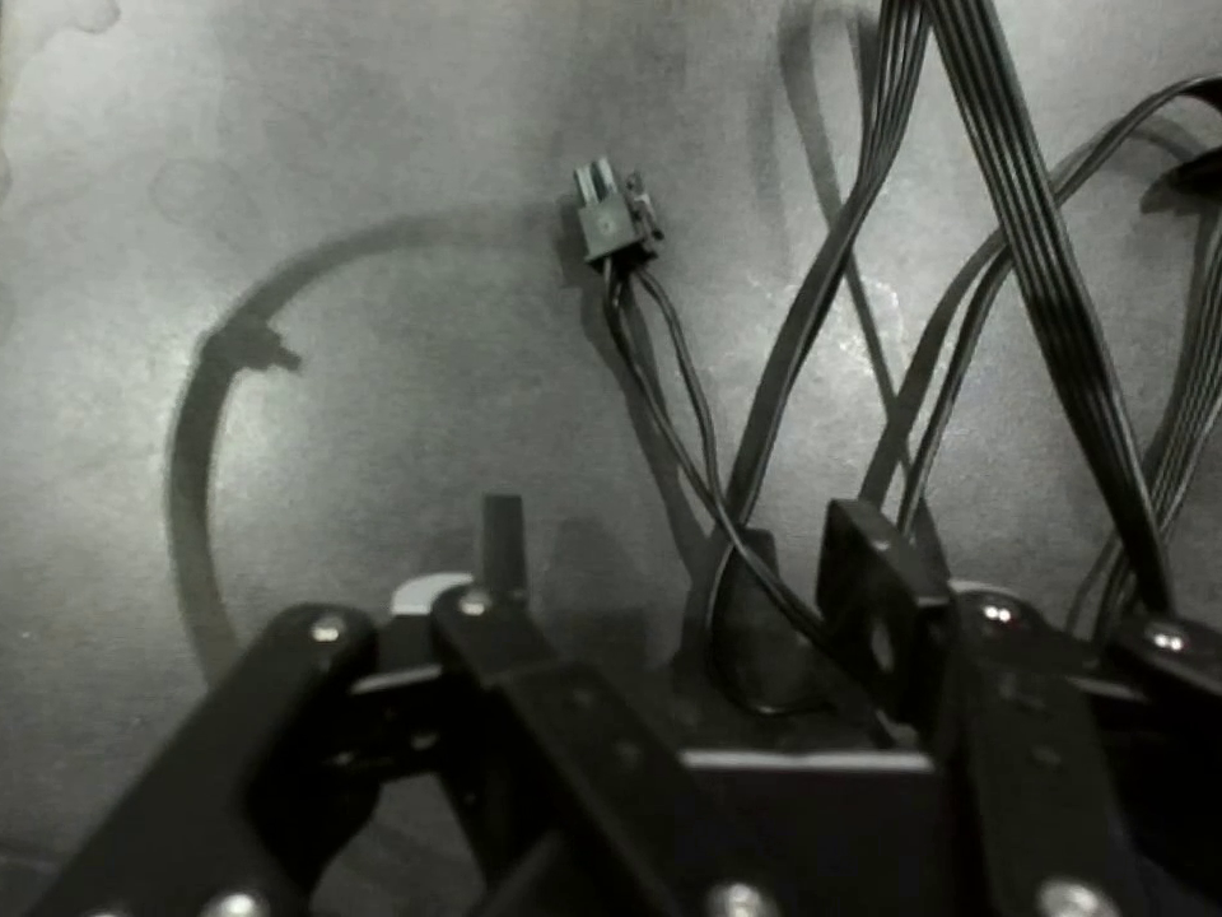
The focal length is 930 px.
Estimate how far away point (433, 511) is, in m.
0.204
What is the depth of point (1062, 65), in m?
0.203
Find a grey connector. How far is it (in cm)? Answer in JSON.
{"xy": [621, 231], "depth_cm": 19.8}
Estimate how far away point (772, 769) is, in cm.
9.7
